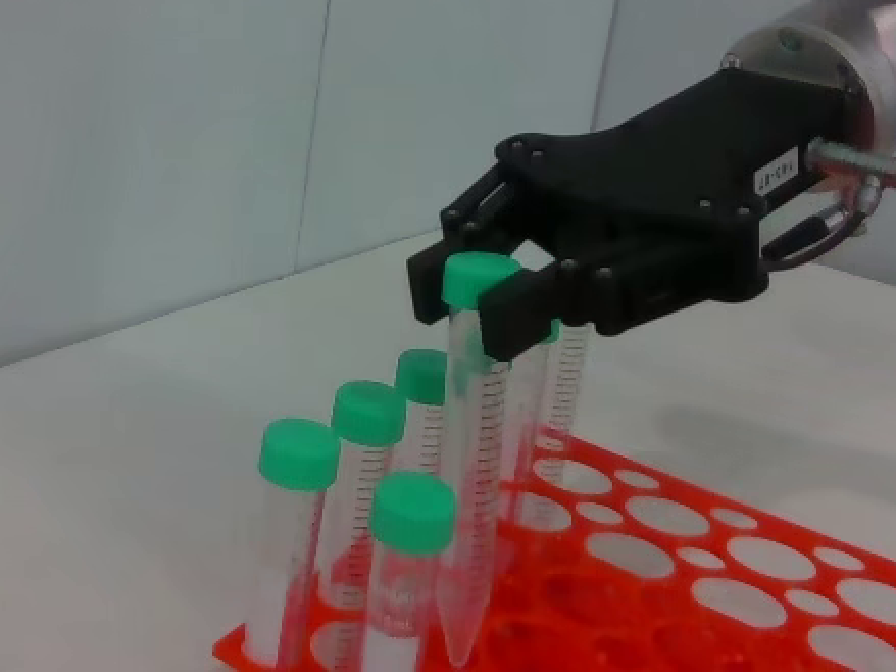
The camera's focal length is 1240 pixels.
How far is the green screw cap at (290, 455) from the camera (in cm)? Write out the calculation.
True size ≈ 2.0 cm
Opposite edges: (260, 455), (337, 455)
Size in pixels = 337 - 260 = 77 px
Depth = focal length * true size / size in pixels = 1240 * 2.0 / 77 = 32.2 cm
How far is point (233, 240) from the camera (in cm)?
73.2
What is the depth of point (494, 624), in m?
0.37
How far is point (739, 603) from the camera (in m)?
0.46
